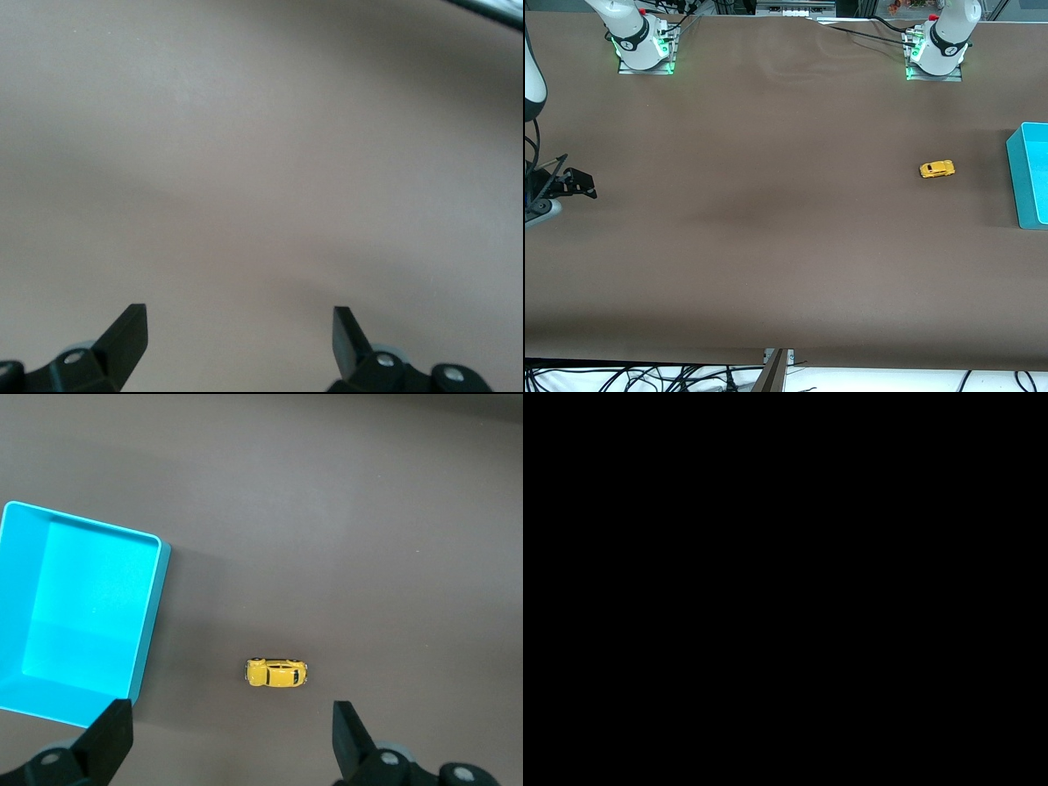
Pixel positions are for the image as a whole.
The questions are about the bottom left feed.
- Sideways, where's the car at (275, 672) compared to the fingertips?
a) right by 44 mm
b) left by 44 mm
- a
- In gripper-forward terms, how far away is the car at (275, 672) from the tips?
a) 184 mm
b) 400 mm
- b
